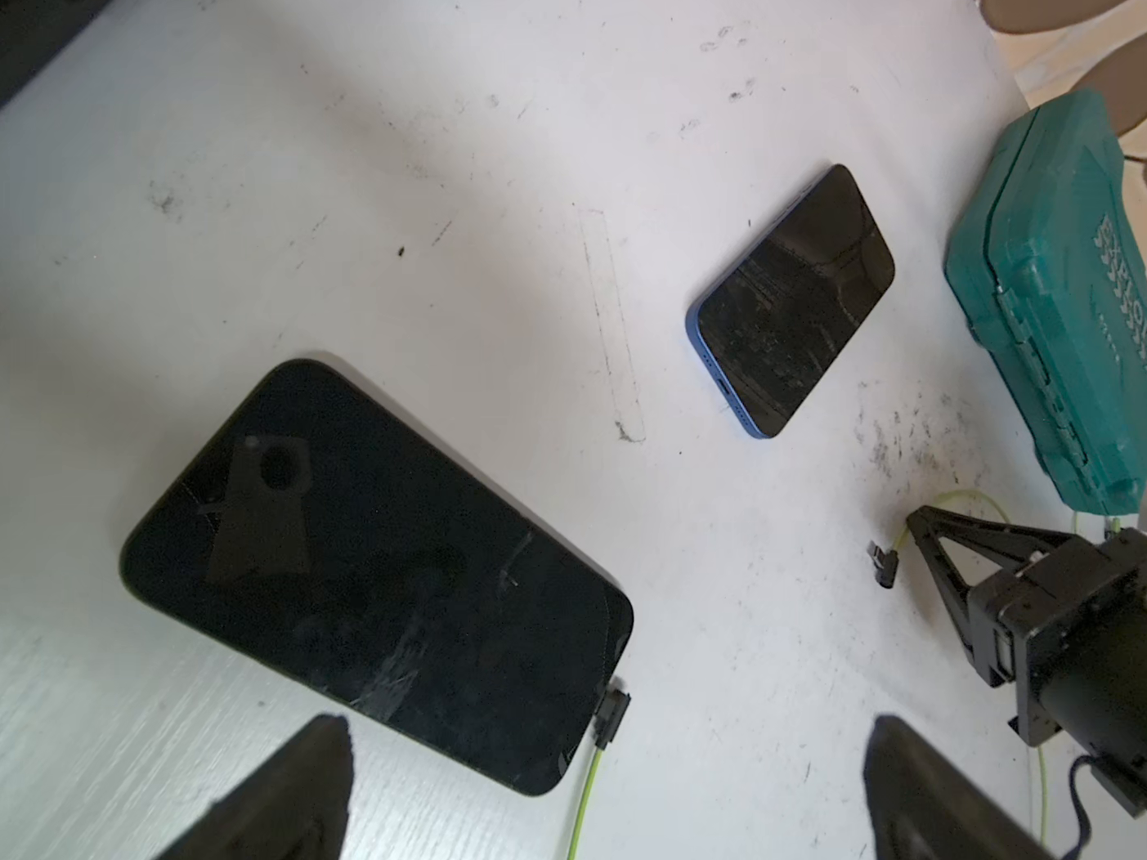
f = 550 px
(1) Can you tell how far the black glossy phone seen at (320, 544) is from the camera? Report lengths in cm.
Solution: 15.8 cm
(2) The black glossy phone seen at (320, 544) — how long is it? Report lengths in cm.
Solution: 14.6 cm
